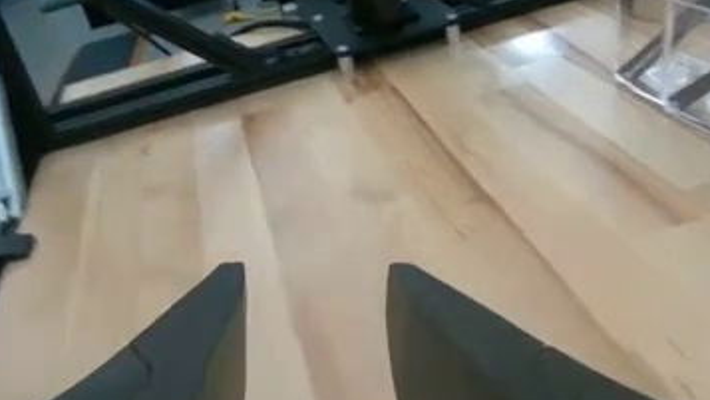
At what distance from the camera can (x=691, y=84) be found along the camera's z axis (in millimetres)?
452

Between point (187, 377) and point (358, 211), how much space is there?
0.366 metres

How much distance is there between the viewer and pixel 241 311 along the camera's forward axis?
3.56 inches

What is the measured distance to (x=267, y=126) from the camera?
55.5cm

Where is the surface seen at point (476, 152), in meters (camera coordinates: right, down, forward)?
(0.082, -0.034, 0.465)

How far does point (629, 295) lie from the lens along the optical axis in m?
0.338

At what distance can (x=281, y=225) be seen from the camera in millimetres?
431

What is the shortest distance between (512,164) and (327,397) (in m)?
0.213

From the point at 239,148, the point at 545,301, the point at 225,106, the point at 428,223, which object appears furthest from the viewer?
the point at 225,106

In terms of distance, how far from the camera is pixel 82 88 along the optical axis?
70.8cm

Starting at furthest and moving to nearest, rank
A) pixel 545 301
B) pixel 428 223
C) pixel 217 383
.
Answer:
pixel 428 223, pixel 545 301, pixel 217 383

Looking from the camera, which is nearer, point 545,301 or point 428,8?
point 545,301

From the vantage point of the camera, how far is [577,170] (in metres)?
0.429

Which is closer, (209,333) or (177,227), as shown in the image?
(209,333)

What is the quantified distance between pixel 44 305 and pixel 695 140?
42.9cm

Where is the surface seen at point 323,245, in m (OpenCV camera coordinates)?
(-0.022, 0.028, 0.408)

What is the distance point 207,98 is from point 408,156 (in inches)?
9.20

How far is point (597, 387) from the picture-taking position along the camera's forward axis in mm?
71

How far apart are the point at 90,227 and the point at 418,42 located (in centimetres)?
35.1

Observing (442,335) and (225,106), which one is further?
(225,106)

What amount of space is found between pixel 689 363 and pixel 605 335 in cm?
3.4

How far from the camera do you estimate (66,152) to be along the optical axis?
1.927ft

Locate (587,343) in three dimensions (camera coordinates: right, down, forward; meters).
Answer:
(0.105, 0.066, 0.317)
